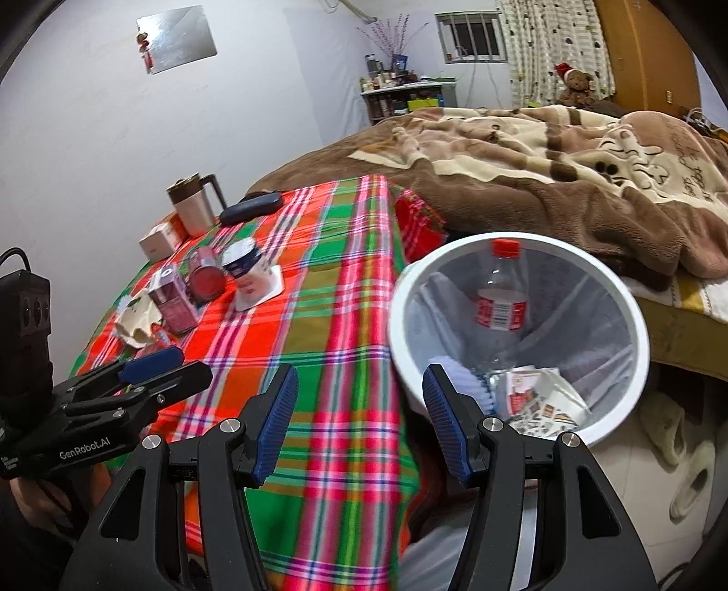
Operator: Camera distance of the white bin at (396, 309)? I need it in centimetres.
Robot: Close to 23.7 centimetres.
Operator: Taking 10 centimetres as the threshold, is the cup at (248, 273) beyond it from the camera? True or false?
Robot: True
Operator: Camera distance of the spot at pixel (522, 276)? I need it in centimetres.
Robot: It's 29.4 centimetres away.
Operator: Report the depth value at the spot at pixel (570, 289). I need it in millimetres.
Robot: I'd estimate 251 millimetres.
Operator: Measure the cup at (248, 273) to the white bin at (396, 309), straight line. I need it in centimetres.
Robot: Close to 16.3 centimetres.
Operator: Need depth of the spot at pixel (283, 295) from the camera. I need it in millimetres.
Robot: Somewhere near 306 millimetres.
